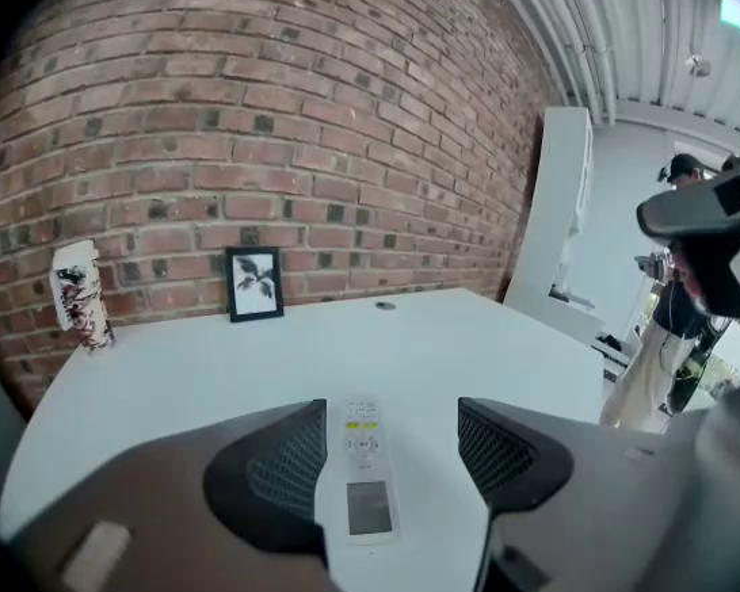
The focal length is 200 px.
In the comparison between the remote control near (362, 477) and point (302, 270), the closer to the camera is the remote control near (362, 477).
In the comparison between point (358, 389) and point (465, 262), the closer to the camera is point (358, 389).
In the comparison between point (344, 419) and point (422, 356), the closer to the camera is point (344, 419).
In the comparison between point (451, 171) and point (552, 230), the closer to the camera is point (451, 171).
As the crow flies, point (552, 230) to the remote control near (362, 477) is 1324 millimetres.
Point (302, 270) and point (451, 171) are 588 millimetres apart.
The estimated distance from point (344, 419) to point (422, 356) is 191 millimetres.
